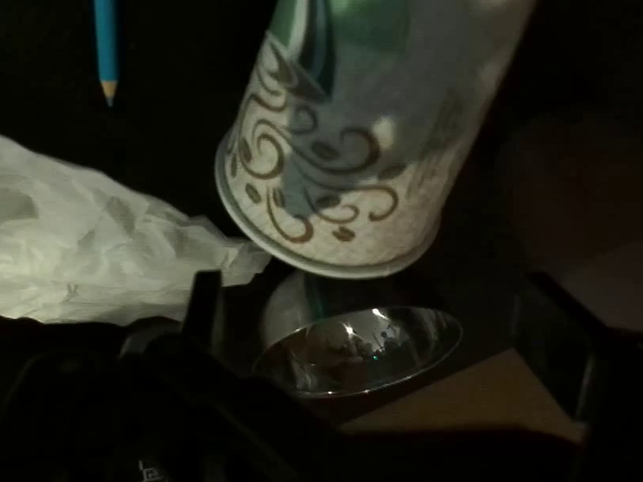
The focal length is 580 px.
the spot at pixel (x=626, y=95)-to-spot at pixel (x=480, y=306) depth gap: 173 mm
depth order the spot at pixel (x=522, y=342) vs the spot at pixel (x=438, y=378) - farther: The spot at pixel (x=438, y=378)
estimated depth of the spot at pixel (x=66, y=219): 269 mm
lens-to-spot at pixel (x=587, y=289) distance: 250 mm
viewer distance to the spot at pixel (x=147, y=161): 258 mm
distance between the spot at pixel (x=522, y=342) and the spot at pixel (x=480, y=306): 309 mm
